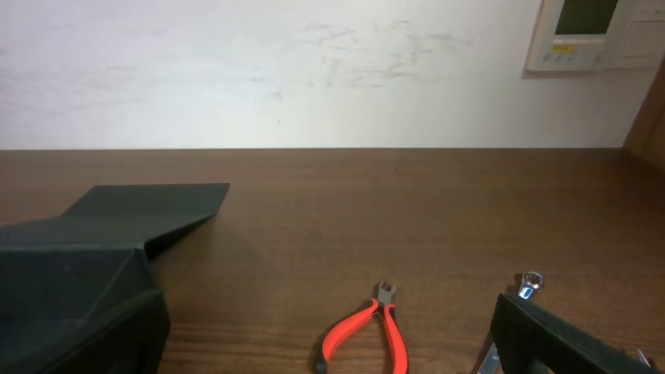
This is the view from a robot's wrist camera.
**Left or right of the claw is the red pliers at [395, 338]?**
right

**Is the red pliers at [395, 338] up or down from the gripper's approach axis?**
down

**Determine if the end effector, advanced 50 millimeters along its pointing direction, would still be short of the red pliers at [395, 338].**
yep

